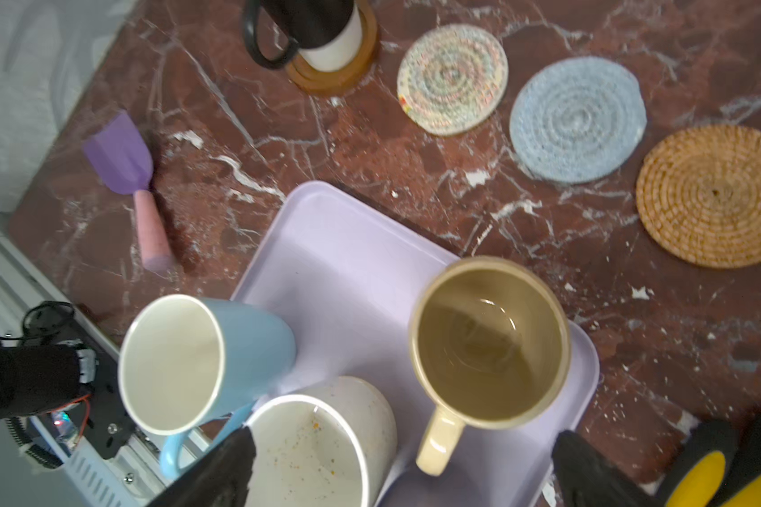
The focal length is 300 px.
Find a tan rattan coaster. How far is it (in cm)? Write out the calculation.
Pixel: (721, 183)
Edges: (722, 125), (722, 268)
Span in pixels = 268 - 125 = 143 px
Physical span ~ 10.6 cm
Distance = focal length * physical span / span in pixels = 300 * 10.6 / 143 = 22.2 cm
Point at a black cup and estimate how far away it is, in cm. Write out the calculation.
Pixel: (313, 21)
Edges: (242, 34), (338, 34)
Span in pixels = 338 - 242 = 96 px
Physical span ~ 8.3 cm
Distance = focal length * physical span / span in pixels = 300 * 8.3 / 96 = 25.9 cm
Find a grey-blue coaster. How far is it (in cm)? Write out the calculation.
Pixel: (578, 112)
Edges: (561, 61), (593, 179)
Span in pixels = sqrt((593 - 561)**2 + (179 - 61)**2) = 122 px
Physical span ~ 10.7 cm
Distance = focal length * physical span / span in pixels = 300 * 10.7 / 122 = 26.3 cm
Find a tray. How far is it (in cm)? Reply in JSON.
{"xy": [339, 271], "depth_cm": 29.3}
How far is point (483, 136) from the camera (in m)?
0.283
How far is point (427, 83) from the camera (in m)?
0.297
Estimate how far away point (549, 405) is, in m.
0.162
